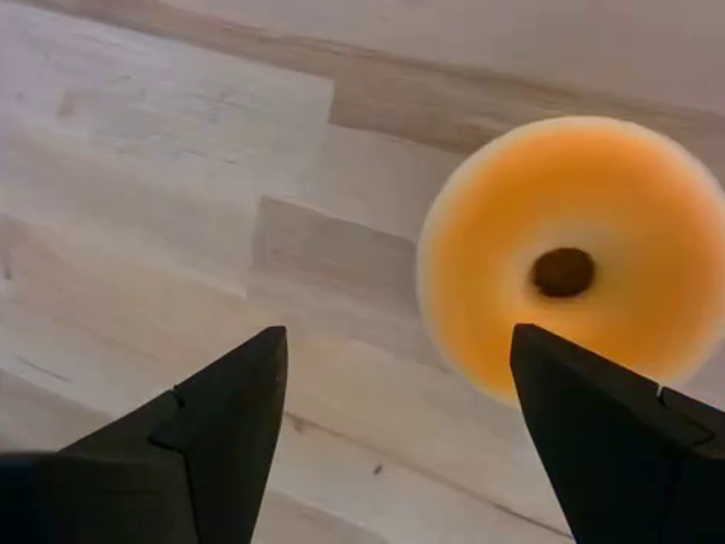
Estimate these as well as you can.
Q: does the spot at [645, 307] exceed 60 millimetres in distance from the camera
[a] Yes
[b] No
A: [a] Yes
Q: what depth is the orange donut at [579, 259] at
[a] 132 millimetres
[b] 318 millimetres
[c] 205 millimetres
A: [a] 132 millimetres
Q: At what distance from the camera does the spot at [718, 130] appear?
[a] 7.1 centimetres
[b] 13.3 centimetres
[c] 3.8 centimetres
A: [b] 13.3 centimetres
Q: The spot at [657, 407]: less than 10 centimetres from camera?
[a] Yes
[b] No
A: [a] Yes
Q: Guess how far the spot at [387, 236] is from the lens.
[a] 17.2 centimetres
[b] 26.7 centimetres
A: [a] 17.2 centimetres
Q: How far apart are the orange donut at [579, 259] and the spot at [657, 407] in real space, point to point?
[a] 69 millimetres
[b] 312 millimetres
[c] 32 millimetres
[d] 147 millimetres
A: [a] 69 millimetres
